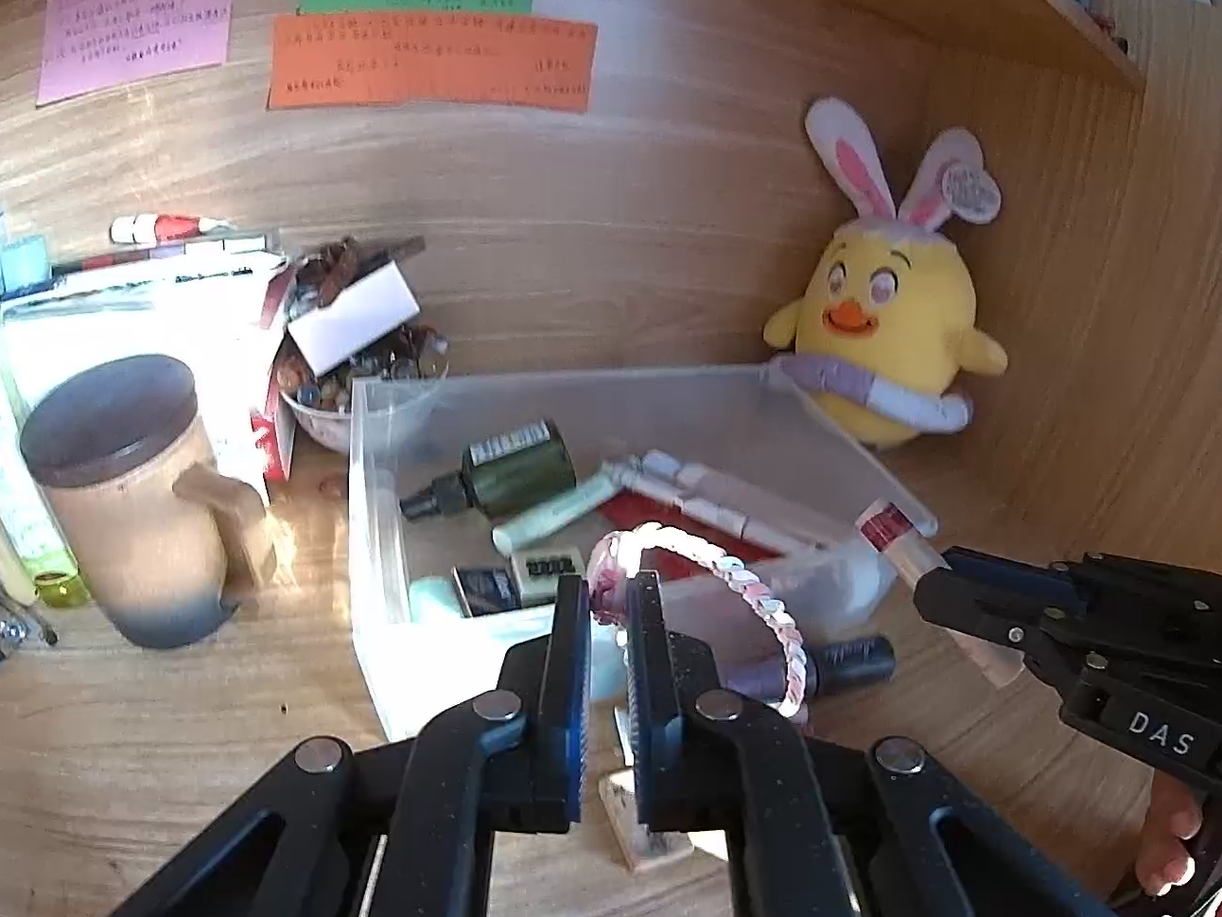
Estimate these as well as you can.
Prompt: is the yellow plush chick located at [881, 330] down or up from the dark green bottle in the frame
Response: Up.

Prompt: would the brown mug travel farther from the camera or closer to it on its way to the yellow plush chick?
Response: Farther.

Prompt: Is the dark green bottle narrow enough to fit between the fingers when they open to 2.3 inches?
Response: Yes.

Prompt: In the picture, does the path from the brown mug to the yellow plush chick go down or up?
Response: Up.

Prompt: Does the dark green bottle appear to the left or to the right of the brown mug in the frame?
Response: Right.

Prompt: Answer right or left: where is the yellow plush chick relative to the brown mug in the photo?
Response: Right.

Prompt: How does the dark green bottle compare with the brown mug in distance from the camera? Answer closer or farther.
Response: Farther.

